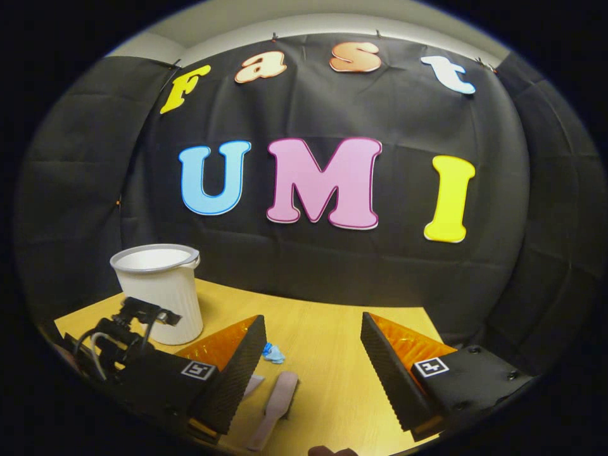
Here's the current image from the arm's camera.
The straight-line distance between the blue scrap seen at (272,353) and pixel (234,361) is 337 mm.
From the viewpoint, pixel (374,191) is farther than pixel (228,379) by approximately 472 mm.
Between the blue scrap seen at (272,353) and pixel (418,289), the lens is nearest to the blue scrap seen at (272,353).
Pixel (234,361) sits 77 mm from the camera.
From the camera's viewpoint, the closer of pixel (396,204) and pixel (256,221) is pixel (396,204).
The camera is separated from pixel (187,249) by 466 mm.
